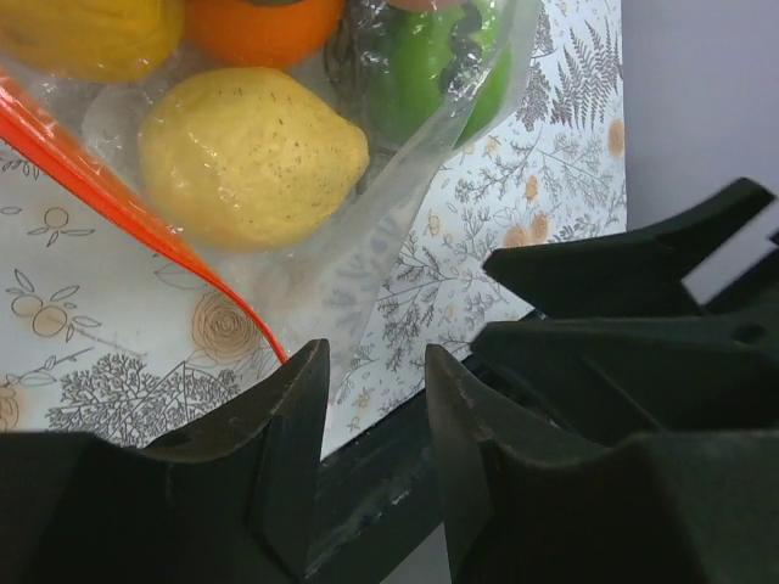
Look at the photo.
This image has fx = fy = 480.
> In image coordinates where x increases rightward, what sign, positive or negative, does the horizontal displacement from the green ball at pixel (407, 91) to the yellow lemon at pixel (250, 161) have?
negative
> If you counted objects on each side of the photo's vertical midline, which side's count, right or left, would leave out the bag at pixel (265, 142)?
right
